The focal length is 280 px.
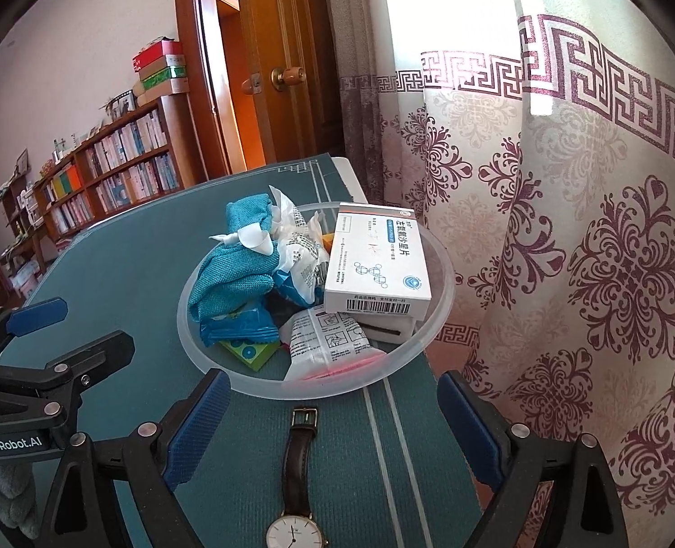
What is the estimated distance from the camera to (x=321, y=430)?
147 mm

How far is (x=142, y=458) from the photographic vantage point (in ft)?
0.156

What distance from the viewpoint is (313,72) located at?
2.376ft

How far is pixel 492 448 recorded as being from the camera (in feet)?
0.190

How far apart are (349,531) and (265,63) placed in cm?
81.0

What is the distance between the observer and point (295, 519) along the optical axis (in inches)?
3.92

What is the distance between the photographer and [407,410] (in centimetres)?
15.0

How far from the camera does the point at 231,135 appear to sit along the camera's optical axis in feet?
4.538

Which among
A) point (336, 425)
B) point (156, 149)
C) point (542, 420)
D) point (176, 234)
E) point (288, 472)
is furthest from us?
point (156, 149)

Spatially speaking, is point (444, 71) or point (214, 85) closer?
point (444, 71)

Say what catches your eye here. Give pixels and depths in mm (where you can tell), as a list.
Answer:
- white medicine box (375, 263): 174 mm
- wristwatch (297, 498): 106 mm
- green table mat (120, 277): 321 mm
- green patterned packet (249, 351): 180 mm
- patterned curtain (580, 241)
- clear plastic bowl (440, 277)

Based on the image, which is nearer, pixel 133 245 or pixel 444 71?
pixel 444 71

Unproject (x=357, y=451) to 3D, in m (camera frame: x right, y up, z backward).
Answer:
(0.012, -0.100, -0.134)

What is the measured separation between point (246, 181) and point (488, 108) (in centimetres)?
46.4

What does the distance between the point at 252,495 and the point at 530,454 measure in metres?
0.144

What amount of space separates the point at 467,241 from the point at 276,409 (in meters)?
0.303

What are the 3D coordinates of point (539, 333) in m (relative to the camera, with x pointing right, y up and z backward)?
(0.158, -0.043, -0.171)

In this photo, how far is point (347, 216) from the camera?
213mm
